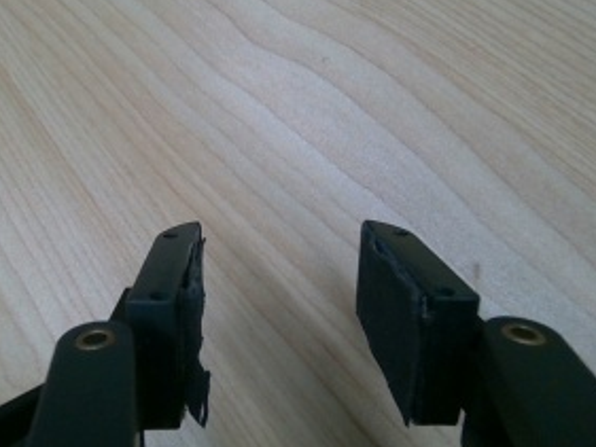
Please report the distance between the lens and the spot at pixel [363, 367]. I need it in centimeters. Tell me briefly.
The depth of the spot at pixel [363, 367] is 11.3 centimeters.
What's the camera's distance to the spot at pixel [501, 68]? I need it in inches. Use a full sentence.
The estimated depth of the spot at pixel [501, 68] from the camera is 5.6 inches.
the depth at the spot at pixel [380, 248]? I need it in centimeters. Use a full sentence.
The spot at pixel [380, 248] lies at roughly 8.7 centimeters from the camera.
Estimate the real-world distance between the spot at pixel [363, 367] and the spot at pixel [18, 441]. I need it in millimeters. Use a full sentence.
The distance separating the spot at pixel [363, 367] and the spot at pixel [18, 441] is roughly 77 millimeters.
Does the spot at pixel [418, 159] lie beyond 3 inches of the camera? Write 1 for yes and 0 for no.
1
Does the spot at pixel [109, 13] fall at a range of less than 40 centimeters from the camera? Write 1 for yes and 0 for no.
1
